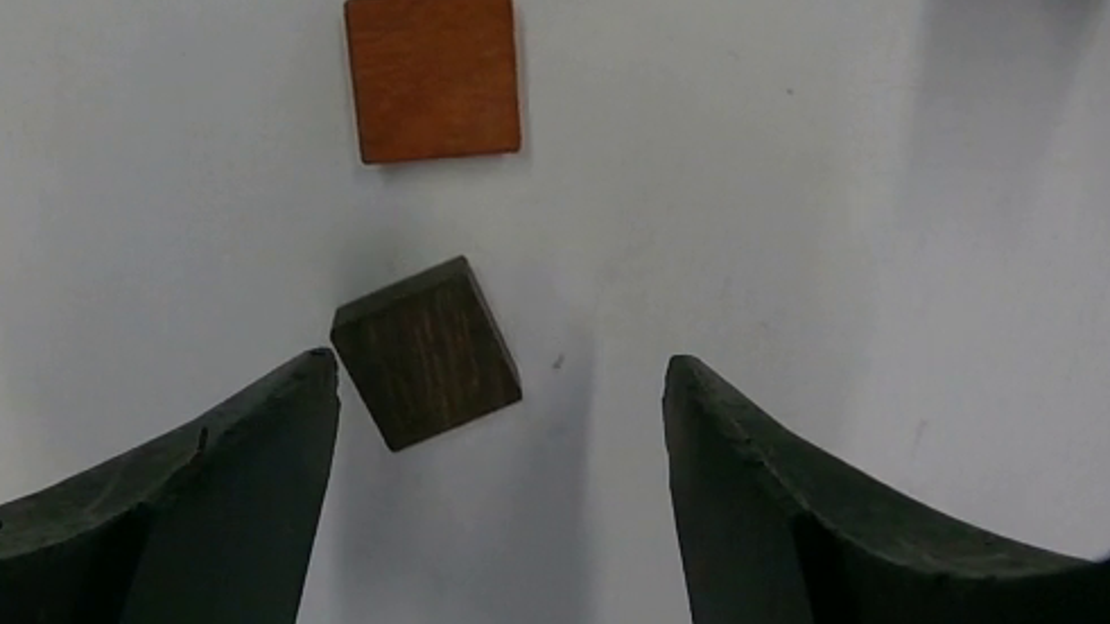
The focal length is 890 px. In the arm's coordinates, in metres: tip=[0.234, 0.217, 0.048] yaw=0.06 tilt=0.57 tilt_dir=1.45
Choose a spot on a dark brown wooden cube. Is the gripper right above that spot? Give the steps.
Dark brown wooden cube: at (423, 351)
Spot straight below the gripper: (487, 312)
Offset right in the picture ≈ -0.013 m
Offset up in the picture ≈ -0.007 m
Picture right, in the arm's axes = (cos(yaw), sin(yaw)) = (cos(0.06), sin(0.06)) = (0.998, 0.060)
Picture up, in the arm's axes = (-sin(yaw), cos(yaw)) = (-0.060, 0.998)
Move = offset right × picture right + offset up × picture up = -0.013 × (0.998, 0.060) + (-0.007) × (-0.060, 0.998) = (-0.013, -0.008) m
Target = tip + move = (0.234, 0.217) + (-0.013, -0.008) = (0.221, 0.209) m
Length of the move = √((-0.013)² + (-0.008)²) = 0.015 m
Lined up (within 0.02 m)? 0.015 < 0.02, so yes
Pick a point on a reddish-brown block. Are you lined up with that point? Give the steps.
Reddish-brown block: at (432, 53)
Spot straight below the gripper: (487, 312)
Offset right in the picture ≈ -0.009 m
Offset up in the picture ≈ 0.051 m
Picture right, in the arm's axes = (cos(yaw), sin(yaw)) = (cos(0.06), sin(0.06)) = (0.998, 0.060)
Picture up, in the arm's axes = (-sin(yaw), cos(yaw)) = (-0.060, 0.998)
Move = offset right × picture right + offset up × picture up = -0.009 × (0.998, 0.060) + 0.051 × (-0.060, 0.998) = (-0.012, 0.050) m
Target = tip + move = (0.234, 0.217) + (-0.012, 0.050) = (0.222, 0.267) m
Length of the move = √((-0.012)² + 0.050²) = 0.051 m
Lined up (within 0.02 m)? 0.051 ≥ 0.02, so no
